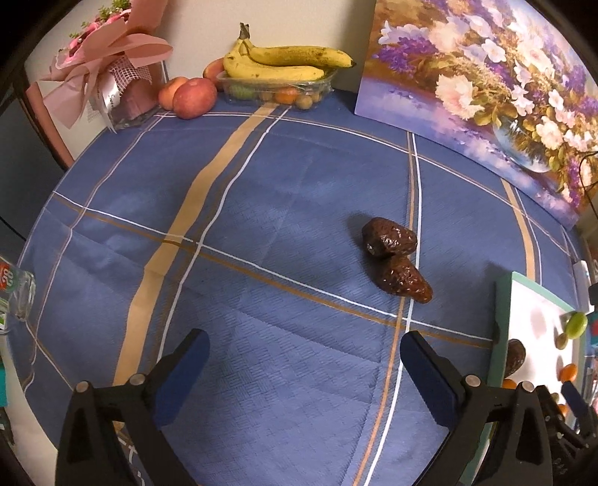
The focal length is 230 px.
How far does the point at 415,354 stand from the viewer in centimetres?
8.7

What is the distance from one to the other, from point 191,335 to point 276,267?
4.33 inches

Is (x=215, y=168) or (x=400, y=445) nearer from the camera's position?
(x=400, y=445)

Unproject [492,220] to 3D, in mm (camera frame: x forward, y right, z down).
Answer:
(228, 257, -56)

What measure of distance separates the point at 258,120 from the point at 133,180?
0.639 feet

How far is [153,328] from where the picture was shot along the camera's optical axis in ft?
0.542

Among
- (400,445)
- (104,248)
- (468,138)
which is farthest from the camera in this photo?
(468,138)

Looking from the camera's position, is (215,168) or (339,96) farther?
(339,96)

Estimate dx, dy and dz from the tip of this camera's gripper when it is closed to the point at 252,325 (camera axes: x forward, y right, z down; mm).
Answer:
(43, -39, 15)

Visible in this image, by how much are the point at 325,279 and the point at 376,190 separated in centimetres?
11.8

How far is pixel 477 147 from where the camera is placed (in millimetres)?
261

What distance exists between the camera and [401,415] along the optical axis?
146 millimetres

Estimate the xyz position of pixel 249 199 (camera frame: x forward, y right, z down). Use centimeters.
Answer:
(22.0, -5.3, -6.3)

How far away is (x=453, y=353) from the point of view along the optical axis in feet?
0.547

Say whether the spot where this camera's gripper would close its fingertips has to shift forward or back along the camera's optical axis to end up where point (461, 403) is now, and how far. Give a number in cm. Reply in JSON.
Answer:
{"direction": "back", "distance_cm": 7.8}

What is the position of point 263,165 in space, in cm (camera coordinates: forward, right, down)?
(24.0, -4.4, -10.9)

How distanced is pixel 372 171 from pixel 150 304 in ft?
0.891

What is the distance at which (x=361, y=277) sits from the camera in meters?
0.193

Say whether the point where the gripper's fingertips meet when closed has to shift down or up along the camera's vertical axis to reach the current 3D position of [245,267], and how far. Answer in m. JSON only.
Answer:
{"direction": "up", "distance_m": 0.031}

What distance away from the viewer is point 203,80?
0.261m

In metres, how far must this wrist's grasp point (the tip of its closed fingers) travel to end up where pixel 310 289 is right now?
0.058

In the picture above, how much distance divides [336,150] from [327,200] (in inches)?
3.25

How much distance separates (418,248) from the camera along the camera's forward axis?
20.7cm

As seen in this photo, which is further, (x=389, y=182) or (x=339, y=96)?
(x=339, y=96)

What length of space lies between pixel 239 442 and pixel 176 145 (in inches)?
14.02

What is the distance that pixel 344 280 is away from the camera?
0.627 feet

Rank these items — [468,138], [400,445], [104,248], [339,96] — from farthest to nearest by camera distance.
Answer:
1. [339,96]
2. [468,138]
3. [104,248]
4. [400,445]
